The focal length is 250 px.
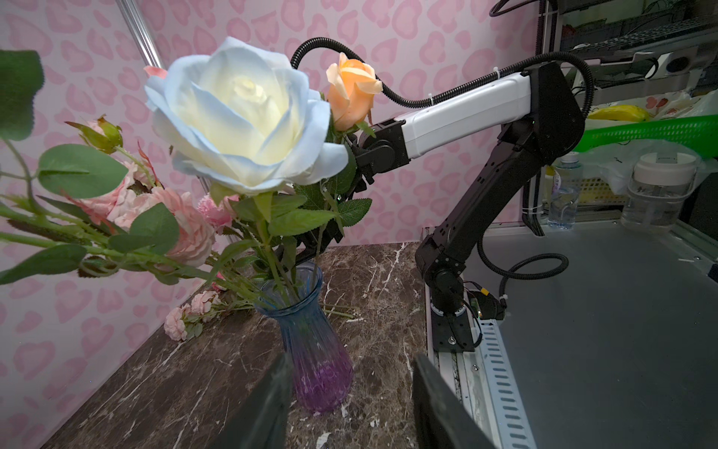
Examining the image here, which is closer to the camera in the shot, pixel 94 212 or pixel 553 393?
pixel 94 212

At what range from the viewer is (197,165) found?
102 millimetres

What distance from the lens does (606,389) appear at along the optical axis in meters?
0.36

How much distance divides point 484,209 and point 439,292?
0.16m

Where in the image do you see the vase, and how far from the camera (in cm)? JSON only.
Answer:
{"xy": [311, 350], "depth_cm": 36.9}

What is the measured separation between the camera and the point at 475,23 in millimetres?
560

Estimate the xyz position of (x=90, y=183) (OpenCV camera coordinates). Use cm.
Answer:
(-16.1, -2.4, 15.5)

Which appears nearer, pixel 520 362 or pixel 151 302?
pixel 520 362

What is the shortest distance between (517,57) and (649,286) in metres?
0.51

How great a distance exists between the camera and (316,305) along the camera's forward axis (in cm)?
35.5

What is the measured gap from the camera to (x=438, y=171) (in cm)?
73.1

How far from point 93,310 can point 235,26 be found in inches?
29.78

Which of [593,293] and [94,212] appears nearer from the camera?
[94,212]

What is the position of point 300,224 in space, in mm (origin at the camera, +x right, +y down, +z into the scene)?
(-42, 0, 212)

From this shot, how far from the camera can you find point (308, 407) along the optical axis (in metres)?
0.41

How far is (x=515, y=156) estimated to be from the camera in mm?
358

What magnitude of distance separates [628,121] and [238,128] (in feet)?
2.90

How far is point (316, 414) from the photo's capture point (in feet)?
1.36
